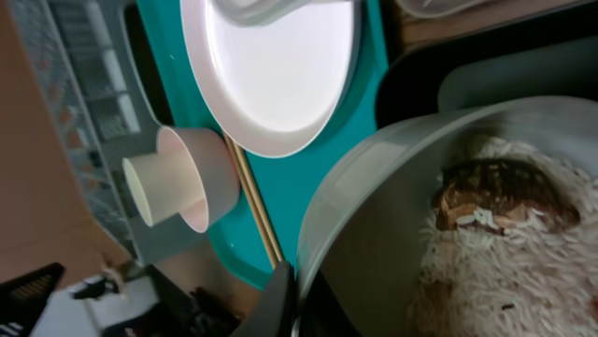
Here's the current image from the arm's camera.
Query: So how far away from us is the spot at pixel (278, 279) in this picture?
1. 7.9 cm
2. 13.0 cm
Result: 1
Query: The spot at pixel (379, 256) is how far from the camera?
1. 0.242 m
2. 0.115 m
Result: 2
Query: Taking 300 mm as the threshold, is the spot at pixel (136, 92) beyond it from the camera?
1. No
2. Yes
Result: 2
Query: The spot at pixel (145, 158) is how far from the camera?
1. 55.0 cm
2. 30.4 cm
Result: 2
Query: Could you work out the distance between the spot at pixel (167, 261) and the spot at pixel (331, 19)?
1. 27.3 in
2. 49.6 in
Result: 1
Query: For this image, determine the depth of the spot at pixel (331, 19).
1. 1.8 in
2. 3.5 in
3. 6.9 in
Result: 3
